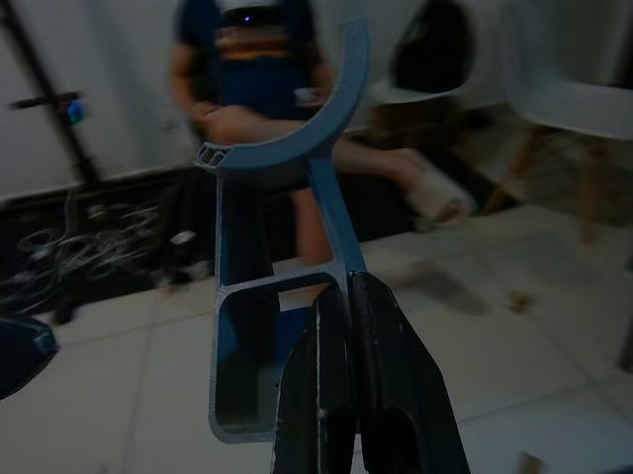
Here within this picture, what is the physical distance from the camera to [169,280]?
1274 millimetres

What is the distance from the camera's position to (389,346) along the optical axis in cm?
7.5

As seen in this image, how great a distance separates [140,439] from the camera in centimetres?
89.6

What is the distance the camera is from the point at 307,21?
1130 mm

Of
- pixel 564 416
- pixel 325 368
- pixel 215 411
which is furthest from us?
pixel 564 416

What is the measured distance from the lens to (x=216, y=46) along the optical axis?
1085mm

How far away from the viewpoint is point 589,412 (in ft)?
2.701

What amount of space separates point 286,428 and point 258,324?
6.0 centimetres

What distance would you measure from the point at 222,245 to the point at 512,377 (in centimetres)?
95.7

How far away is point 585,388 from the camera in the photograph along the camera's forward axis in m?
0.855

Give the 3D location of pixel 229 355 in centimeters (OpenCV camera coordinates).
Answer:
(-2.3, 3.4, 10.9)

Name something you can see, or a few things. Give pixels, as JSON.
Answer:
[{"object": "pale blue plastic bracket", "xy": [267, 297]}]

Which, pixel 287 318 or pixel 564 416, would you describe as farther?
pixel 564 416

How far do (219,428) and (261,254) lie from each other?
6.0 cm

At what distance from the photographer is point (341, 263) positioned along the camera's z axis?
106 millimetres

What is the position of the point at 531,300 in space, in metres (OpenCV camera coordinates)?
(0.560, 0.185, 1.036)

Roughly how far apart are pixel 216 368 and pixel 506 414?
922 mm

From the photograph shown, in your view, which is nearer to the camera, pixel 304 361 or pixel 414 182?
pixel 304 361
